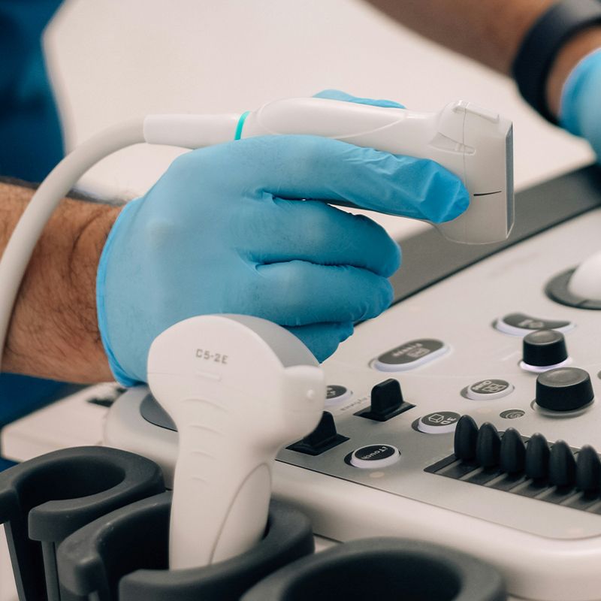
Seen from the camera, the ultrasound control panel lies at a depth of 59.6 cm.
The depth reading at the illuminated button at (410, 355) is 60.6 cm.
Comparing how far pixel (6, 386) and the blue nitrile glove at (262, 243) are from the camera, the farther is pixel (6, 386).
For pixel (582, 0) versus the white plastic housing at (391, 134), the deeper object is pixel (582, 0).
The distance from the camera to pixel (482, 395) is 56.0 cm.
